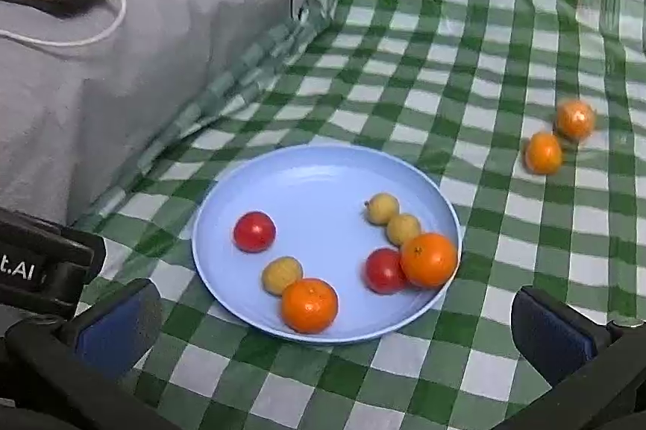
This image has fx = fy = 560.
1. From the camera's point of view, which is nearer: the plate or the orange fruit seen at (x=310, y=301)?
the orange fruit
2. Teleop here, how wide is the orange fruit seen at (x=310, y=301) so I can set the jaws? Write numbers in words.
four centimetres
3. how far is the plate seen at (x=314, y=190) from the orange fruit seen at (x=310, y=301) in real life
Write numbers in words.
thirteen centimetres
